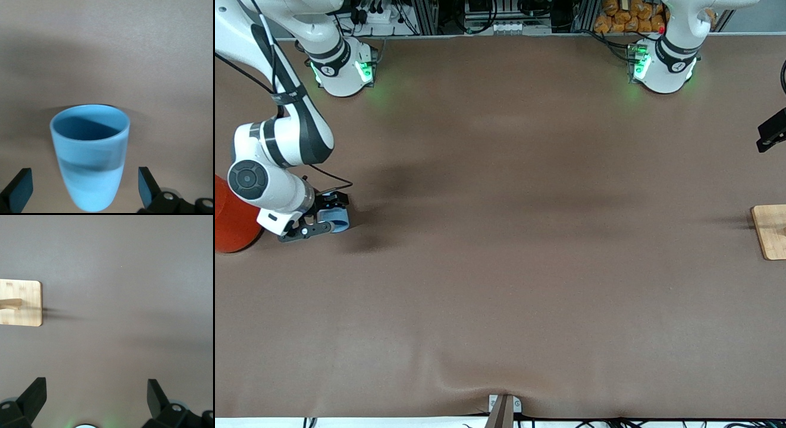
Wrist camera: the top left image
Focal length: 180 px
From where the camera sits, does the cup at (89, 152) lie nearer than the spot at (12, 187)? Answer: no
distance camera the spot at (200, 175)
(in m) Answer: About 0.258 metres from the camera.
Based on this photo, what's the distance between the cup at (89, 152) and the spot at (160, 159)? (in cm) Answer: That's roughly 12.4 centimetres.
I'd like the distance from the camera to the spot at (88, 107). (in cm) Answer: Around 21.3 centimetres.
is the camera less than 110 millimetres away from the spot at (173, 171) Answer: no
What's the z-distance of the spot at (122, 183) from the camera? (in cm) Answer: The camera is 25.7 centimetres from the spot at (122, 183).
